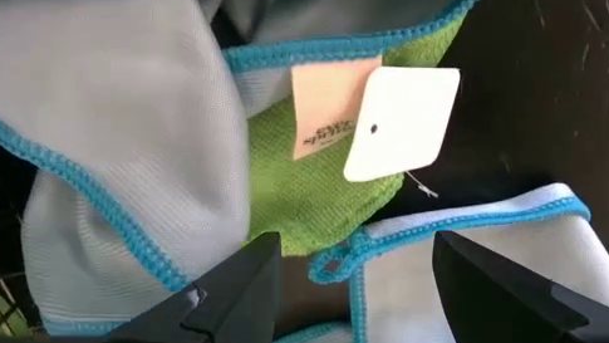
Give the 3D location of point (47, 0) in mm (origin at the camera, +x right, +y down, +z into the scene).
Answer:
(-56, -37, 94)

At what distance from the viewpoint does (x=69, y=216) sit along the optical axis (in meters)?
0.132

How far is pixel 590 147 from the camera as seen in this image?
143 millimetres

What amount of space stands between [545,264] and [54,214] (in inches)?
6.69

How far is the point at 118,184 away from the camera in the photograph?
0.351 ft

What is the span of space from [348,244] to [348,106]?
5.5 centimetres

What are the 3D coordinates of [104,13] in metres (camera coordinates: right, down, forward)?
(-0.046, -0.036, 0.097)

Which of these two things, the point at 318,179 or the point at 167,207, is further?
the point at 318,179

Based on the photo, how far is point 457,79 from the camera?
0.135 m

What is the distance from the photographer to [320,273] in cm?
14.5

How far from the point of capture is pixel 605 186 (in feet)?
0.479

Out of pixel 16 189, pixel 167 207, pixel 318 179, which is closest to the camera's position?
pixel 167 207

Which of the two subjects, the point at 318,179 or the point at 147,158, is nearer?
the point at 147,158

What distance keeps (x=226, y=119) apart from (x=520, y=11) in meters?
0.103

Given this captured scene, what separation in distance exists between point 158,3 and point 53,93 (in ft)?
0.113

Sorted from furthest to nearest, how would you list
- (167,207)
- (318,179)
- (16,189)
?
(16,189)
(318,179)
(167,207)

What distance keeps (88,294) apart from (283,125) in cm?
7.7

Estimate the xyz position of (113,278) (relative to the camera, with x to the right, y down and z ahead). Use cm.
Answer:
(-5.5, 3.1, 11.9)

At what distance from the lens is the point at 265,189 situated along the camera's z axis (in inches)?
5.44

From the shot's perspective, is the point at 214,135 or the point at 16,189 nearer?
the point at 214,135

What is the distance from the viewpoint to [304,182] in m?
0.133

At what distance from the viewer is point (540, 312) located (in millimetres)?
61

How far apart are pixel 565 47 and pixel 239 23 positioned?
0.354ft
